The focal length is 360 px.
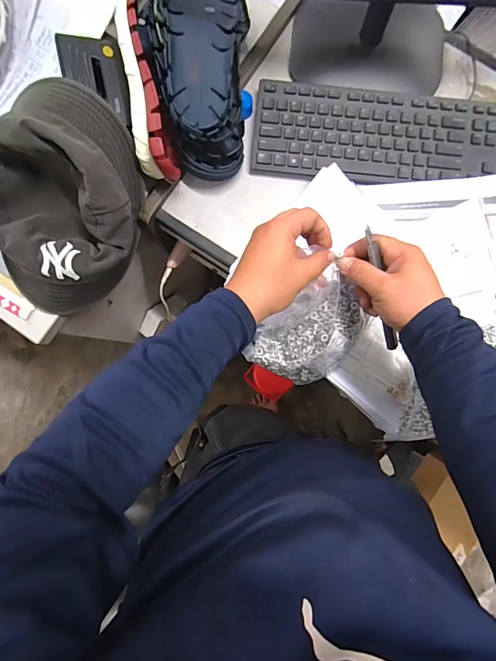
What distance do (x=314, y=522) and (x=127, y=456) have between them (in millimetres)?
141

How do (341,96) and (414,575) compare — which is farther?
(341,96)

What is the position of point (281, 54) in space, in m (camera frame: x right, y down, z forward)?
(0.049, -0.401, 0.528)

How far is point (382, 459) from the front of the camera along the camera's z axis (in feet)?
1.385

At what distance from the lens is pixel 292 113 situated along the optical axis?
0.495 m

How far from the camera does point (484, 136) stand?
48.5 cm

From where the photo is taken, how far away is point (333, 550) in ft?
0.746

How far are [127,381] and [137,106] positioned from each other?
0.362 m

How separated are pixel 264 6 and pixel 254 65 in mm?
90

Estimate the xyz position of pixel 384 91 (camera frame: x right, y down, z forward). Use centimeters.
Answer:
(19.2, -33.4, 50.4)

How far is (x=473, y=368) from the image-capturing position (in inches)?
11.41

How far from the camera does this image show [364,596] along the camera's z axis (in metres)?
0.208

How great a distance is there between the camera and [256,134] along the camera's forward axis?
499 mm

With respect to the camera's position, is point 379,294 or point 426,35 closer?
point 379,294

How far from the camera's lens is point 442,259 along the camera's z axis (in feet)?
1.553

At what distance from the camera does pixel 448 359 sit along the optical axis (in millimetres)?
301

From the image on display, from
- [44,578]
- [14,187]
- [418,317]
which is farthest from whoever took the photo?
[14,187]

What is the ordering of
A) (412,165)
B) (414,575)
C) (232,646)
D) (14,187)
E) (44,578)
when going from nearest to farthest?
1. (232,646)
2. (44,578)
3. (414,575)
4. (14,187)
5. (412,165)

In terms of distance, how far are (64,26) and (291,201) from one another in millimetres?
398

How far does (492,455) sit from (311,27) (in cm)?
58.5

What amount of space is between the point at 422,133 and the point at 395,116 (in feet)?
0.146

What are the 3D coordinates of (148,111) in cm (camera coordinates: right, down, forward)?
(-12.1, -26.5, 44.2)

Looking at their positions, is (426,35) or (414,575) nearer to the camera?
(414,575)
